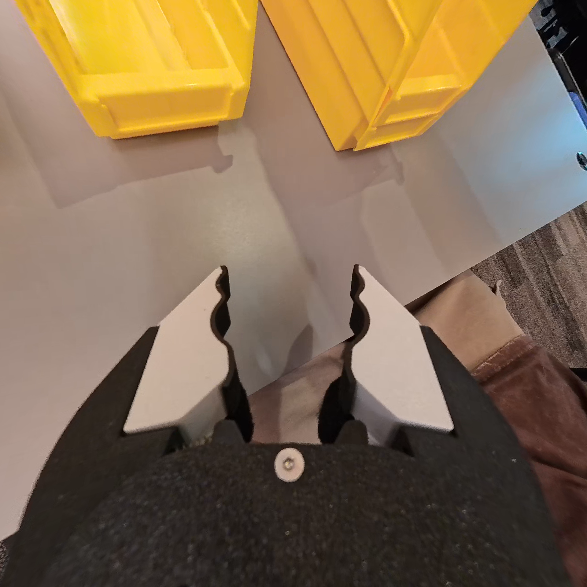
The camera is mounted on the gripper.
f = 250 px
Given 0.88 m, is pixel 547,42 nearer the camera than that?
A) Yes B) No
B)
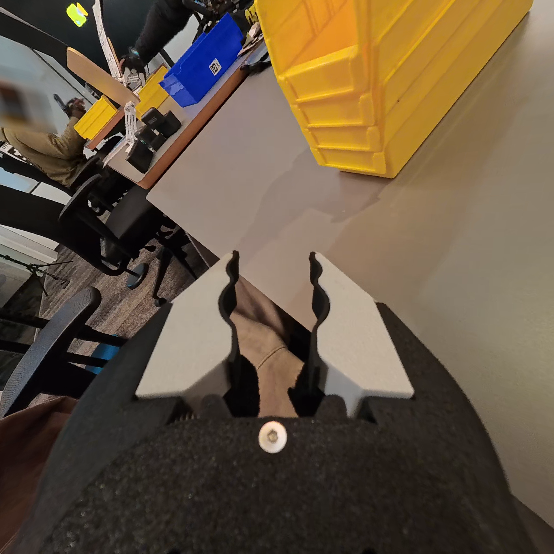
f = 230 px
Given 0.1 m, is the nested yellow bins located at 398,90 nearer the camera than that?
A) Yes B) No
B)
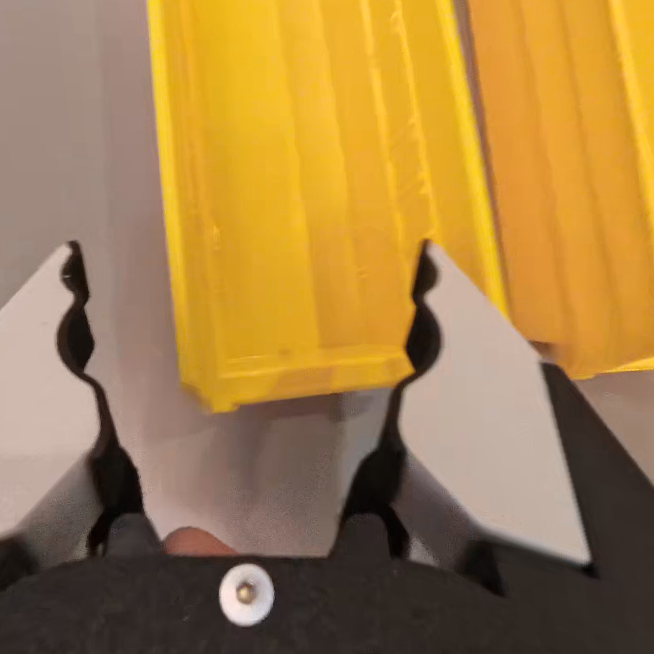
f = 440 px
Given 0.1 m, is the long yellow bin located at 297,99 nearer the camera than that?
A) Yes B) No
B)
